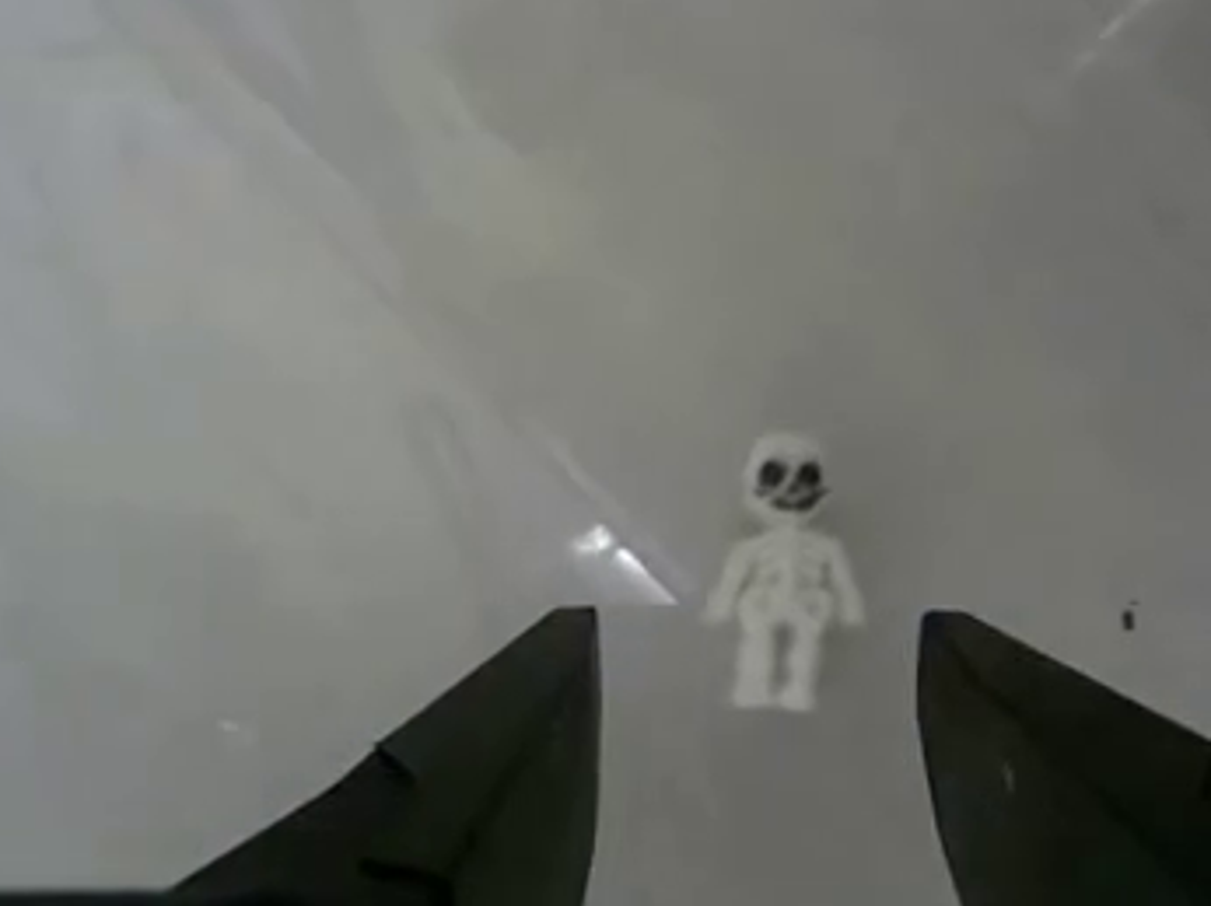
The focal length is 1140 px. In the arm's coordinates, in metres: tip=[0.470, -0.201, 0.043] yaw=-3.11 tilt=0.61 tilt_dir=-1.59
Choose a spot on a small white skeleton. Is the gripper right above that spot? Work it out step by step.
Small white skeleton: pixel (785, 589)
Spot straight below the gripper: (730, 688)
Error right in the picture ≈ 0.007 m
Error up in the picture ≈ 0.013 m
Picture right, in the arm's axes = (cos(yaw), sin(yaw)) = (cos(-3.11), sin(-3.11)) = (-1.000, -0.032)
Picture up, in the arm's axes = (-sin(yaw), cos(yaw)) = (0.032, -1.000)
Move = error right · picture right + error up · picture up = 0.007 · (-1.000, -0.032) + 0.013 · (0.032, -1.000) = (-0.007, -0.013) m
Goal = tip + move = (0.470, -0.201) + (-0.007, -0.013) = (0.463, -0.214) m
Distance to move = √((-0.007)² + (-0.013)²) = 0.015 m
Lined up (within 0.02 m)? 0.015 < 0.02, so yes
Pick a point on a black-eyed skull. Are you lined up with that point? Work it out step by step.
Black-eyed skull: pixel (785, 484)
Spot straight below the gripper: (730, 688)
Error right in the picture ≈ 0.008 m
Error up in the picture ≈ 0.027 m
Picture right, in the arm's axes = (cos(yaw), sin(yaw)) = (cos(-3.11), sin(-3.11)) = (-1.000, -0.032)
Picture up, in the arm's axes = (-sin(yaw), cos(yaw)) = (0.032, -1.000)
Move = error right · picture right + error up · picture up = 0.008 · (-1.000, -0.032) + 0.027 · (0.032, -1.000) = (-0.007, -0.027) m
Goal = tip + move = (0.470, -0.201) + (-0.007, -0.027) = (0.463, -0.228) m
Distance to move = √((-0.007)² + (-0.027)²) = 0.028 m
Lined up (within 0.02 m)? 0.028 ≥ 0.02, so no
